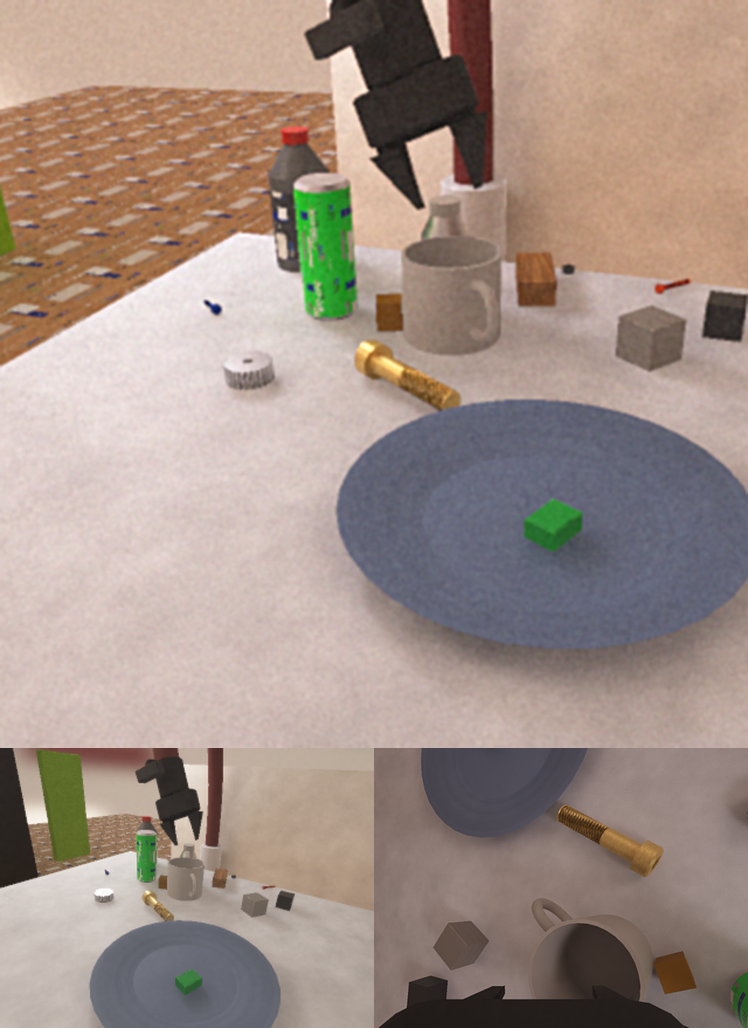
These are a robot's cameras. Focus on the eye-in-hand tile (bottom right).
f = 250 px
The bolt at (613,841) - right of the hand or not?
yep
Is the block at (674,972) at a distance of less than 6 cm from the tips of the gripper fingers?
nope
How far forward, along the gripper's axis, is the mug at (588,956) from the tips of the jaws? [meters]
roughly 0.123 m
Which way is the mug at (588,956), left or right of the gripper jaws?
right
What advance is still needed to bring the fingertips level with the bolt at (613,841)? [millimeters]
roughly 104 mm
